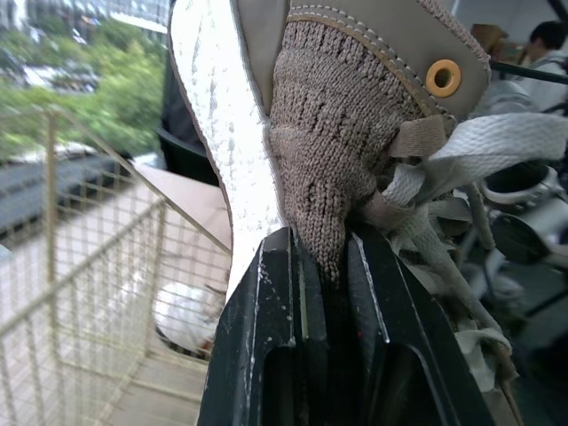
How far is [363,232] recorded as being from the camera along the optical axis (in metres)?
0.08

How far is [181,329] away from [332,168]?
0.958ft

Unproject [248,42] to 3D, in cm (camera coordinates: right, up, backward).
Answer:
(-1.3, 5.5, -11.3)

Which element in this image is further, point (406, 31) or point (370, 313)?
point (406, 31)

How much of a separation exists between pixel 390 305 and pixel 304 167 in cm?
4.0

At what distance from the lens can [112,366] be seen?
293 millimetres

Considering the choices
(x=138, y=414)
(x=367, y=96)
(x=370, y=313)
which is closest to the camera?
(x=370, y=313)

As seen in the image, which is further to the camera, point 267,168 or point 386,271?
point 267,168

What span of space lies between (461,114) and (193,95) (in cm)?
9.4

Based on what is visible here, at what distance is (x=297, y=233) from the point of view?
0.08 metres

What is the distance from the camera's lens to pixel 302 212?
0.278 ft

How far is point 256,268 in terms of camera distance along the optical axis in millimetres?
70

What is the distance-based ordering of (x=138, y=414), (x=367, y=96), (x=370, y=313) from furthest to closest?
(x=138, y=414) > (x=367, y=96) > (x=370, y=313)

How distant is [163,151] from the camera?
2.799 ft

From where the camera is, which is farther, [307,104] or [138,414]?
[138,414]

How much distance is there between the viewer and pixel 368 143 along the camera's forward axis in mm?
87

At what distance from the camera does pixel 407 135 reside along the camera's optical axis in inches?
3.40

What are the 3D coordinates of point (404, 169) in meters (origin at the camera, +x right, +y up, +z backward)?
(0.029, 0.011, -0.088)

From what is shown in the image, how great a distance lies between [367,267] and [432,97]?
0.05 meters

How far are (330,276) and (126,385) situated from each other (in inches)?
11.17

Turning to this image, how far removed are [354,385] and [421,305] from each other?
20mm

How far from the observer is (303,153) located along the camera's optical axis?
0.292ft

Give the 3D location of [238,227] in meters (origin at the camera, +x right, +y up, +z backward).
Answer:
(-0.017, -0.005, -0.119)
